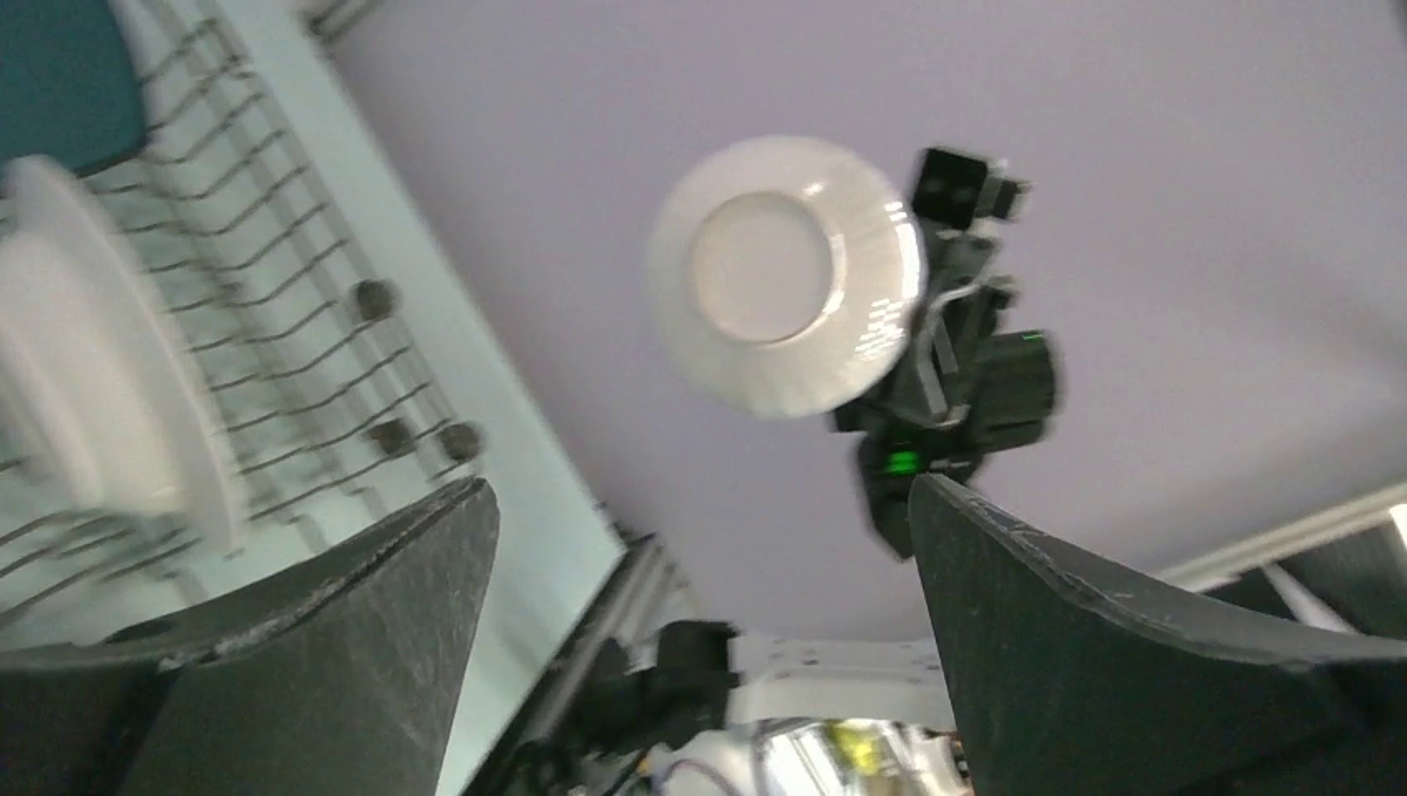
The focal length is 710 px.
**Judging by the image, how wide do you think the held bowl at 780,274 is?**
~4 inches

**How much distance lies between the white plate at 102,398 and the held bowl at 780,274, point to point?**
~10 inches

